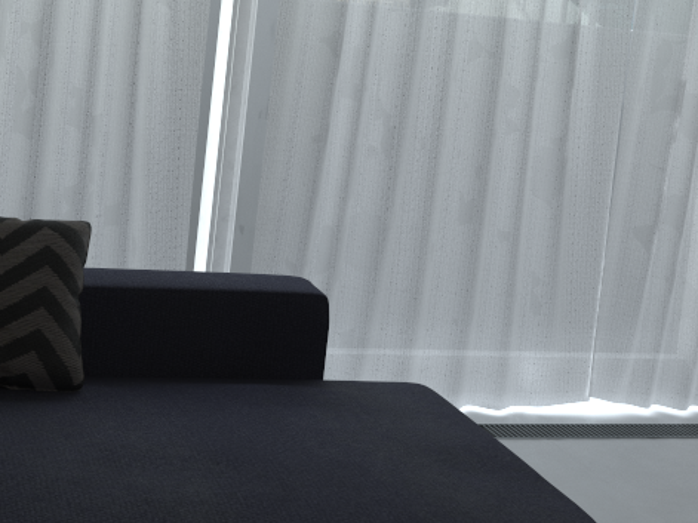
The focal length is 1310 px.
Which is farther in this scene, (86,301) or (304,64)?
(304,64)

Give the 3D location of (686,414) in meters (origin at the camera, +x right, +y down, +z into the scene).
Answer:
(1.04, 0.46, 4.31)

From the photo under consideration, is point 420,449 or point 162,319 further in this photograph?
point 162,319

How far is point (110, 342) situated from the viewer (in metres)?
2.96

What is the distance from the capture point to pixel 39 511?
2191 millimetres

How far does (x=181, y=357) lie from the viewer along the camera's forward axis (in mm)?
3027

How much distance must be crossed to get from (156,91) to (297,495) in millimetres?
1485

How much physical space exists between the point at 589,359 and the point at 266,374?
4.56 ft

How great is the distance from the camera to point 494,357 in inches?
159

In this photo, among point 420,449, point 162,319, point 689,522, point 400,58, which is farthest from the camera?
point 400,58

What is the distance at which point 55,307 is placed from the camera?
2.74m

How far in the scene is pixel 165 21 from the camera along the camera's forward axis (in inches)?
137

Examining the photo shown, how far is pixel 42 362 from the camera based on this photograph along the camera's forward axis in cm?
269

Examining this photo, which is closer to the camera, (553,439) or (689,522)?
(689,522)

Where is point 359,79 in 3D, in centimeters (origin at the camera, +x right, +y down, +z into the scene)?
(3, -51, 366)

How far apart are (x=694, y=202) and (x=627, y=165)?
29 centimetres

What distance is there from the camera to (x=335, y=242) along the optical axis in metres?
3.74

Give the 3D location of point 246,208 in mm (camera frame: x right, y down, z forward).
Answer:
(-300, -155, 3872)

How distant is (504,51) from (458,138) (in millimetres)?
288

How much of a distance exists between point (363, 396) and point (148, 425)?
0.61m

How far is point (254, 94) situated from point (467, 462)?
146 cm

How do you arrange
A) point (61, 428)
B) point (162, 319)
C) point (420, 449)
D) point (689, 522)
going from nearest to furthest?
1. point (61, 428)
2. point (420, 449)
3. point (162, 319)
4. point (689, 522)

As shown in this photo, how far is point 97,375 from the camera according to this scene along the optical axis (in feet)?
9.72
